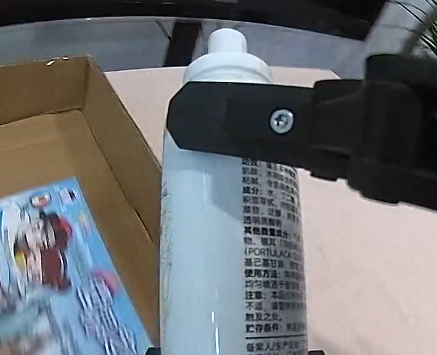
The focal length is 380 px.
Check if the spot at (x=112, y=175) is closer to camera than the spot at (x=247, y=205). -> No.
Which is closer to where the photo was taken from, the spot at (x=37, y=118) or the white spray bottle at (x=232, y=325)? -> The white spray bottle at (x=232, y=325).
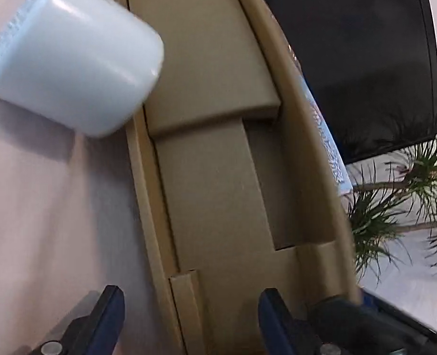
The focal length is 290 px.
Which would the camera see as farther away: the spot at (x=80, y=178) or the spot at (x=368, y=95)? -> The spot at (x=368, y=95).
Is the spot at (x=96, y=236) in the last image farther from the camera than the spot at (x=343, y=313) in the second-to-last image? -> No.
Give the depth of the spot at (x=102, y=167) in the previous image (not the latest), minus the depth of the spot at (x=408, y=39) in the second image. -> -0.524 m.
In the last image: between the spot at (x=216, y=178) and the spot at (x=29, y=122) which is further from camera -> The spot at (x=216, y=178).
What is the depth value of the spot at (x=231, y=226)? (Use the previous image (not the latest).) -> 0.104 m.
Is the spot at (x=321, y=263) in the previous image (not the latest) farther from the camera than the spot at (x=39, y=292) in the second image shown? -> Yes.
